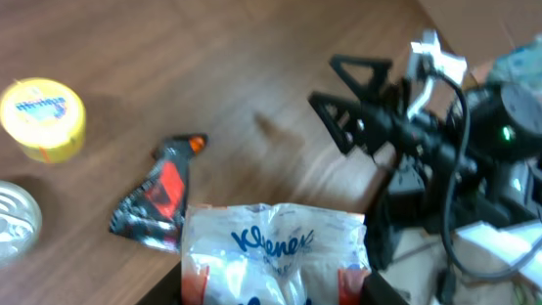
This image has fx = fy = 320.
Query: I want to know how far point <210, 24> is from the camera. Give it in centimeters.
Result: Point <210, 24> has a depth from the camera of 46.1 centimetres.
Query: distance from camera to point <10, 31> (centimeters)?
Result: The image puts point <10, 31> at a depth of 33.6 centimetres.
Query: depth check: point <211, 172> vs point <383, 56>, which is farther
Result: Between point <211, 172> and point <383, 56>, the greater distance from the camera belongs to point <383, 56>.
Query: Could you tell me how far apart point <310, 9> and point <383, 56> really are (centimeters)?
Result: Point <383, 56> lies at a distance from point <310, 9> of about 18.6 centimetres.
